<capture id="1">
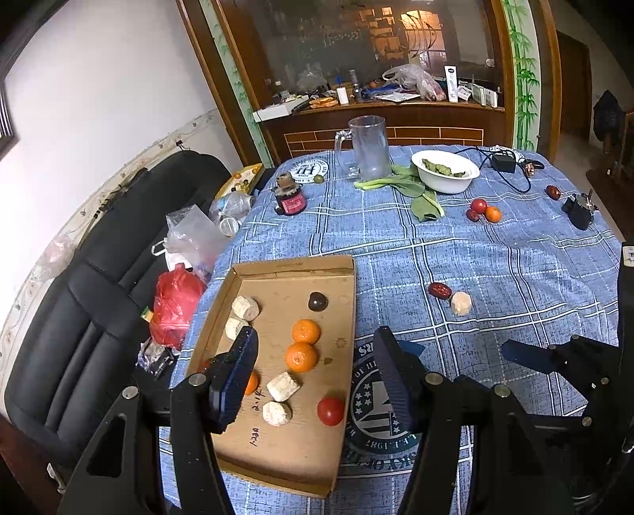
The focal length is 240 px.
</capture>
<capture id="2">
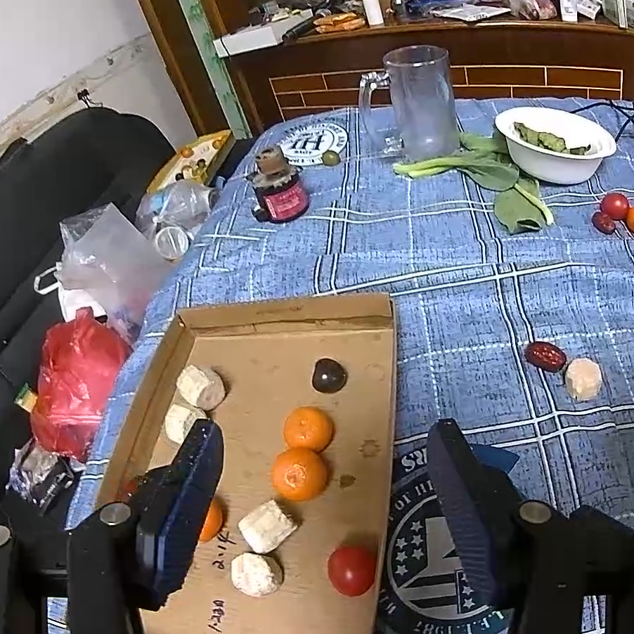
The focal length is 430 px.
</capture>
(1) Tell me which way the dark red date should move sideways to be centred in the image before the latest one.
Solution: left
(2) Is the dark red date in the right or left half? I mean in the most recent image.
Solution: right
